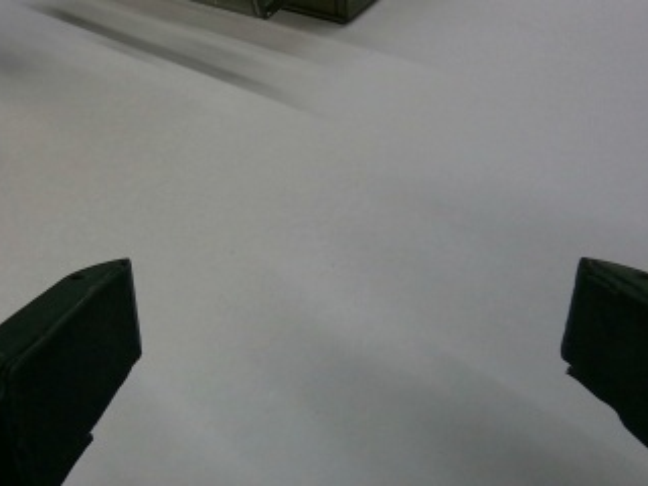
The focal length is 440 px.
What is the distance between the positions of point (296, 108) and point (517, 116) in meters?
0.100

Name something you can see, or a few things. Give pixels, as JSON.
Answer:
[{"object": "box", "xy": [306, 7]}]

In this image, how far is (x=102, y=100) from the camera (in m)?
0.234

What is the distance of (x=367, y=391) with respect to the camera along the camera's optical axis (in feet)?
0.414

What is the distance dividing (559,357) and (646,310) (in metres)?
0.062

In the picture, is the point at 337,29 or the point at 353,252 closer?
the point at 353,252

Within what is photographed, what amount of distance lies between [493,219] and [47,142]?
21.1 cm

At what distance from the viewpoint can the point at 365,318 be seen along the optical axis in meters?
0.141

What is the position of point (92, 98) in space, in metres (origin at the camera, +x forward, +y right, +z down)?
(0.237, -0.128, -0.080)

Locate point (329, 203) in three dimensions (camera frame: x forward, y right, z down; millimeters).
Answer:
(172, 2, -15)

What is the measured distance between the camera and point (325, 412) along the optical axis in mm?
124

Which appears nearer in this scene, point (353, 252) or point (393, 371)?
point (393, 371)

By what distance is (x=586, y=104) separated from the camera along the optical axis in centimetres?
19.4

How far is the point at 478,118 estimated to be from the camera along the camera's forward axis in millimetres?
195

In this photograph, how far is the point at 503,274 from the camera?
14.6cm

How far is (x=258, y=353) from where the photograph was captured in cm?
13.7

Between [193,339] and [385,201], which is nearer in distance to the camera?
[193,339]
